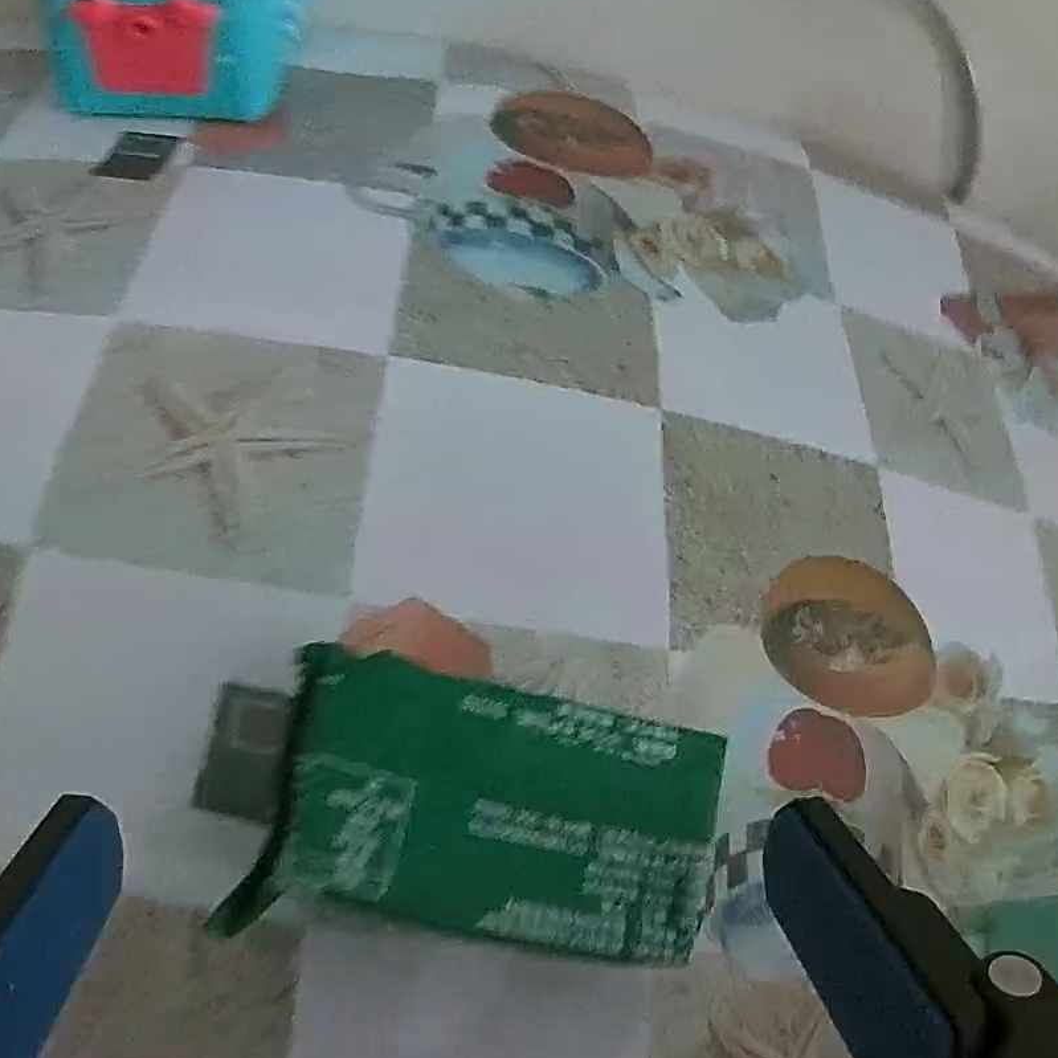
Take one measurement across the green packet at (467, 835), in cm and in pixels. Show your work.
Real span ≈ 4.0 cm
Opposite edges: (456, 934), (484, 684)
Span in the image = √((484 − 456)² + (934 − 684)²) = 252 px
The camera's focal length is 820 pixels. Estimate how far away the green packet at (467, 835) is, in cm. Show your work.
Depth = focal length × real span / span in the image = 820 × 4.0 / 252 = 13.0 cm
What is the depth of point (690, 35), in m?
0.234
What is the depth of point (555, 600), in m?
0.166
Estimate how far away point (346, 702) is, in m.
0.126
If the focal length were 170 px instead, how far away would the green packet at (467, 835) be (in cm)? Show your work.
Depth = focal length × real span / span in the image = 170 × 4.0 / 252 = 2.7 cm
